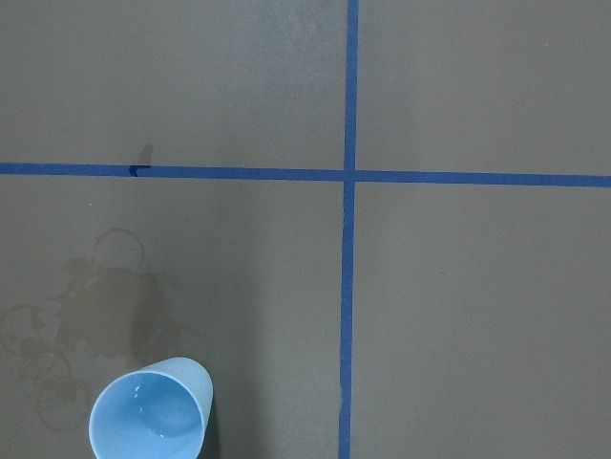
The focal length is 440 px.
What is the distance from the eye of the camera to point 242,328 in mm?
380

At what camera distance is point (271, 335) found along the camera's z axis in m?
0.38

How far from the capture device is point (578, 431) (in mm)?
379

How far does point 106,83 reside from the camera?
0.39m

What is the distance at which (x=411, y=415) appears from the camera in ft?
1.24

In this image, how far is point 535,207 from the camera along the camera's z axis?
38.8 centimetres

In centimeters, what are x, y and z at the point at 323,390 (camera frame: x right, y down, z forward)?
(1.5, 14.0, 37.8)

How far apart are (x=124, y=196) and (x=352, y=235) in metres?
0.20

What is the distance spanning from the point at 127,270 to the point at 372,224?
0.22 metres

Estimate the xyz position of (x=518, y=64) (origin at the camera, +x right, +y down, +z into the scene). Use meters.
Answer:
(0.190, -0.146, 0.393)

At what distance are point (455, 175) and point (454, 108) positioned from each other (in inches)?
2.35

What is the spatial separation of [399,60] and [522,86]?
11.2cm

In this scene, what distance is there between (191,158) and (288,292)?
14.4 centimetres

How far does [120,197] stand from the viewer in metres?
0.38

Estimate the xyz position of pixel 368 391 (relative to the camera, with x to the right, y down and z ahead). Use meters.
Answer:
(0.054, 0.141, 0.379)

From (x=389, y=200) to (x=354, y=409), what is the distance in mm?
183

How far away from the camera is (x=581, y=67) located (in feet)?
1.29

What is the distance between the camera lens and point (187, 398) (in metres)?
0.37
